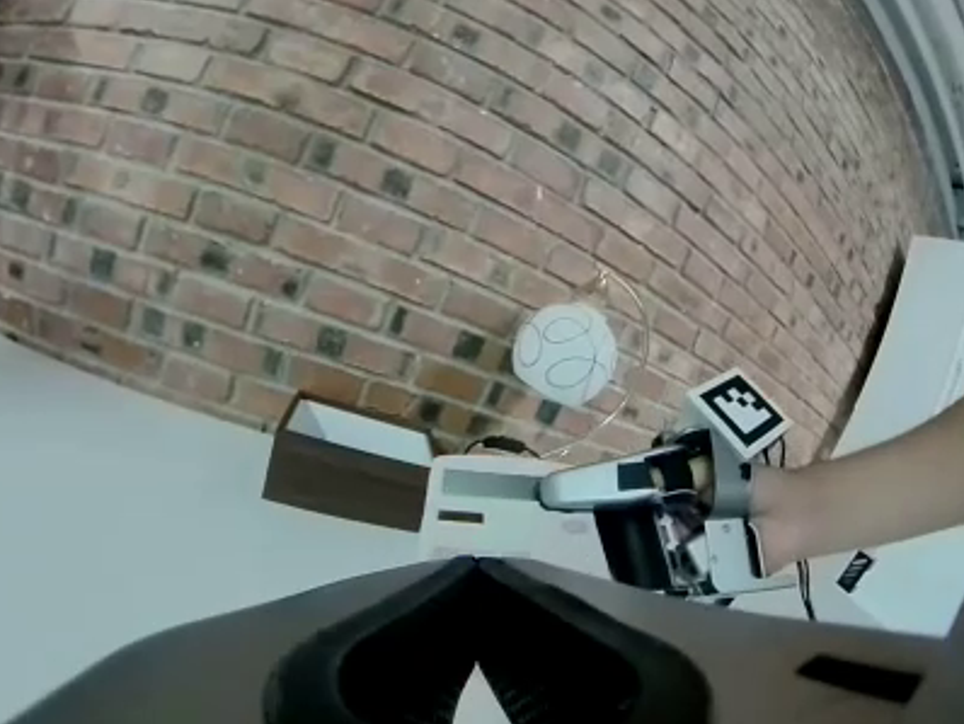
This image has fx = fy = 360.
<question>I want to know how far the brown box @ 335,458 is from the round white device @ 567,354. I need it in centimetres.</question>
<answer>28.8</answer>
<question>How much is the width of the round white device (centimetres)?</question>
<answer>12.3</answer>
